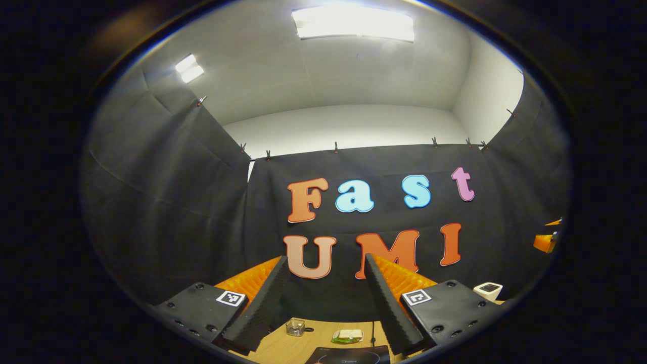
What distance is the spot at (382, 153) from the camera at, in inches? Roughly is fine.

Approx. 37 in.

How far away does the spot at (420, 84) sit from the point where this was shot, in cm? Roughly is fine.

Approx. 159 cm.

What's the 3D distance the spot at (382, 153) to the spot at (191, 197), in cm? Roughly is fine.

Approx. 109 cm.

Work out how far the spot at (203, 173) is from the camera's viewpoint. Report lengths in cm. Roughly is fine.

Approx. 64 cm.

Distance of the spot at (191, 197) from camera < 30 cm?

No.

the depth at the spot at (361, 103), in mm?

Approx. 2194 mm.

